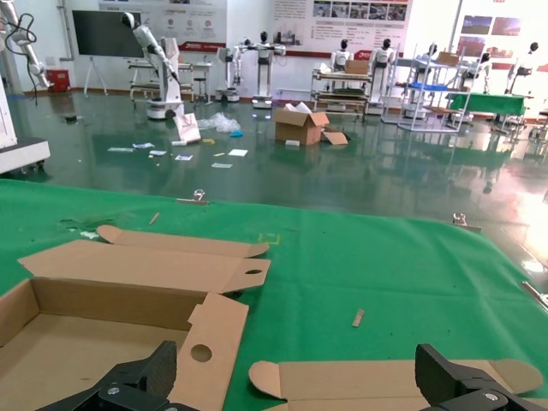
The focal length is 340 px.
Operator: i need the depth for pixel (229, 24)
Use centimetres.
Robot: 563.6 cm.
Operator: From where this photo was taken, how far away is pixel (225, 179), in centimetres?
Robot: 309.9 cm.
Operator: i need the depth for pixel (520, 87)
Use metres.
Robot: 4.899 m.
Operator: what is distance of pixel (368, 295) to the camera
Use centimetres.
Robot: 49.3 cm.
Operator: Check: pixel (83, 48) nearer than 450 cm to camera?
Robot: No.
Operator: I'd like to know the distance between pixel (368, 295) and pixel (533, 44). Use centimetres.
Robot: 598.3 cm.
